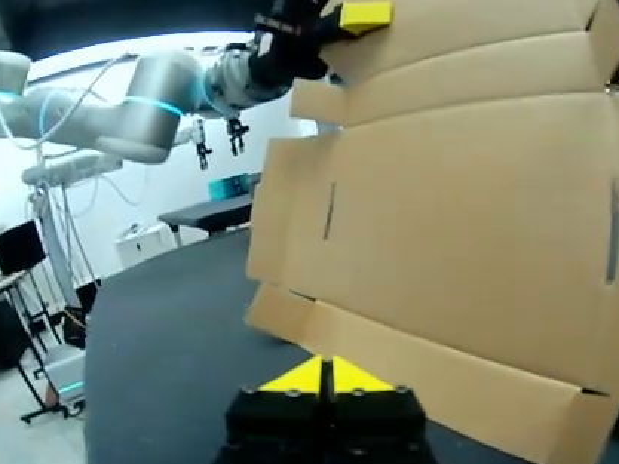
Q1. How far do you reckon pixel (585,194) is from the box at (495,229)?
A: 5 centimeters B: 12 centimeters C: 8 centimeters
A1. A

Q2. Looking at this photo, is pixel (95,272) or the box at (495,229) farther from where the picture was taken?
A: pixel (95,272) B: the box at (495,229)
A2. A

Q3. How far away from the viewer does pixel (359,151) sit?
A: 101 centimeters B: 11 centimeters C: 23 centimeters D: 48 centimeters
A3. C

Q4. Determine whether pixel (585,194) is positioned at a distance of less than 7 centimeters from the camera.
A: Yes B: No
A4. B

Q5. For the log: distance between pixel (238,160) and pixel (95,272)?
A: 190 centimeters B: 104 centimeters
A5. A

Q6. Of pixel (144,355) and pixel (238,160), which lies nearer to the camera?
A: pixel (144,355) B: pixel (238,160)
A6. A

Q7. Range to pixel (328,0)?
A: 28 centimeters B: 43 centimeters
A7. A

